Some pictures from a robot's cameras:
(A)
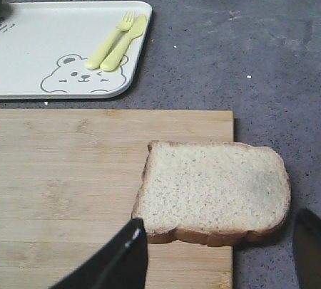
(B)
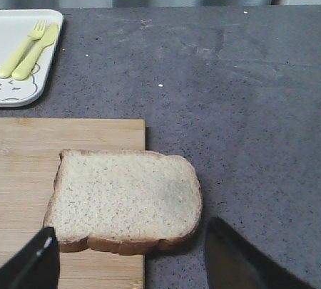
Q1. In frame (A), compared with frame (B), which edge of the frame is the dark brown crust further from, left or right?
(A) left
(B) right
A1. A

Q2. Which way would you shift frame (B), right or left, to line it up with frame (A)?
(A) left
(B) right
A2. B

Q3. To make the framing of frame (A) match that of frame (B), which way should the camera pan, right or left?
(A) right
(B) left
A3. A

